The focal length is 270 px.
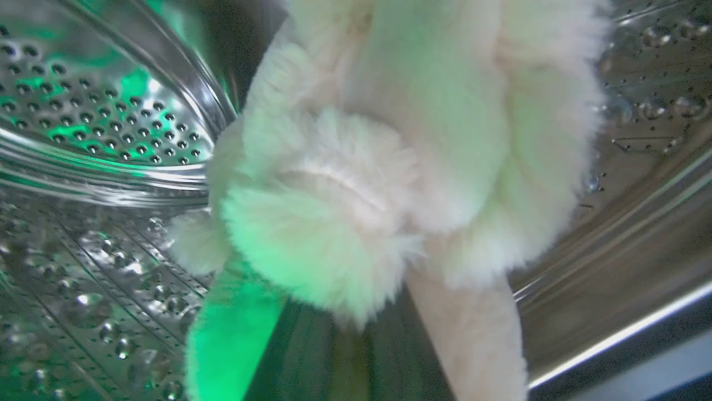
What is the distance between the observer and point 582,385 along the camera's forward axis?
34.1 cm

